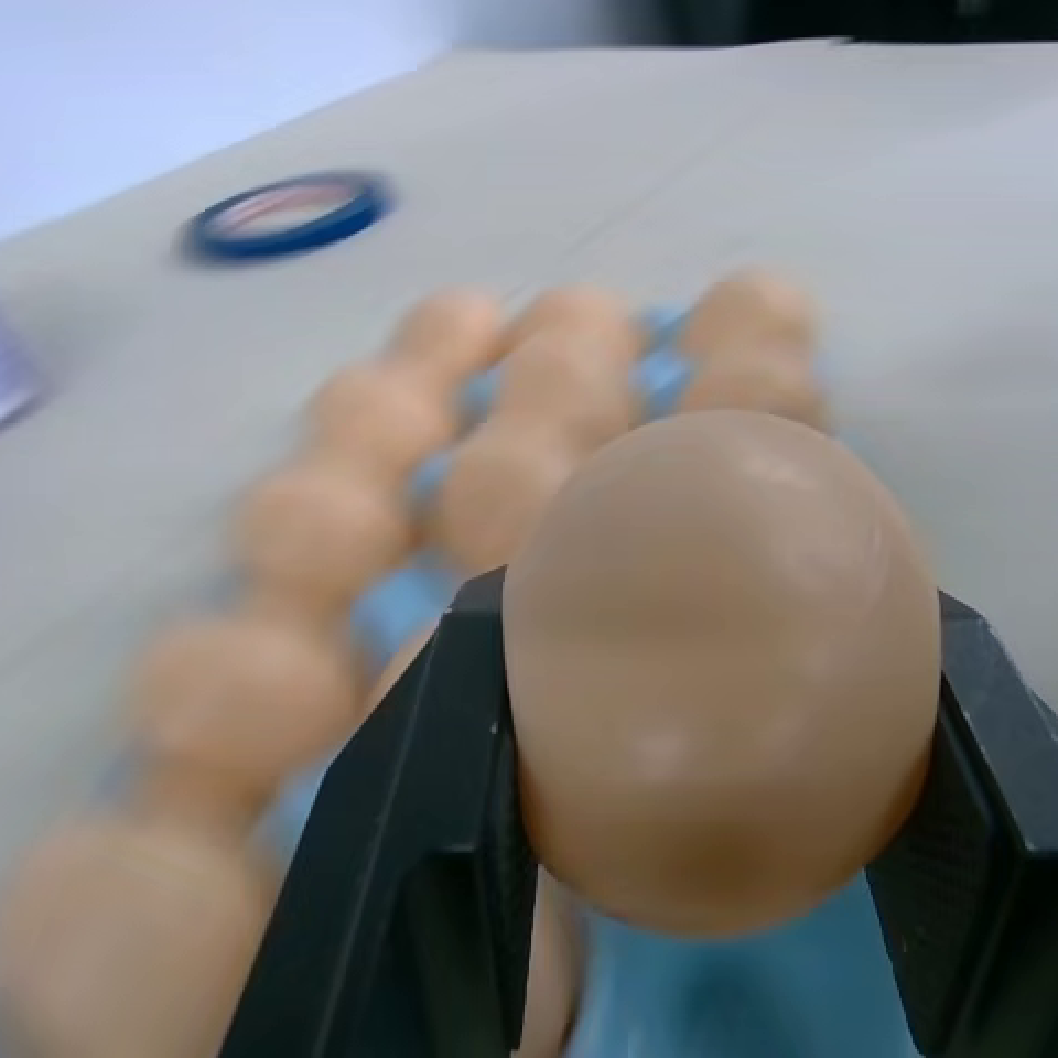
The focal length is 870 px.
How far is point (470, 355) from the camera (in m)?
0.30
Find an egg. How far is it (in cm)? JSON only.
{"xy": [724, 622], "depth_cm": 6.6}
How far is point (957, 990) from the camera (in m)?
0.07
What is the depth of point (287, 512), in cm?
21.6
